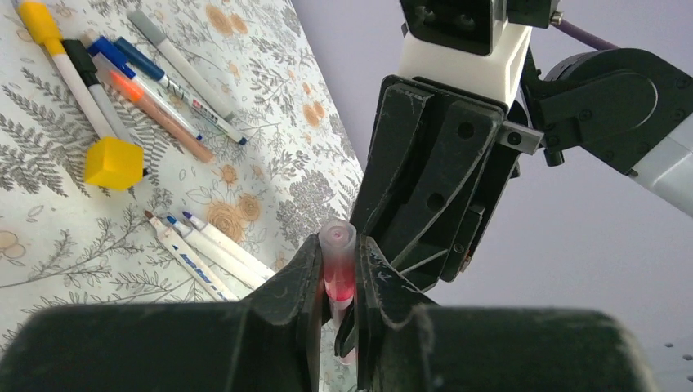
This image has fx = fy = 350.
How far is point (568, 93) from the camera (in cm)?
19.6
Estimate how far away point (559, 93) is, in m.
0.202
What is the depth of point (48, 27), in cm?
23.4
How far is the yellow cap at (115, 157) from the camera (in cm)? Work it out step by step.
True size ≈ 3.4 cm
Edge pixels: (108, 188), (120, 140)
Size in pixels = √((120 − 108)² + (188 − 140)²) = 49 px
Depth = focal length × true size / size in pixels = 350 × 3.4 / 49 = 24.3 cm
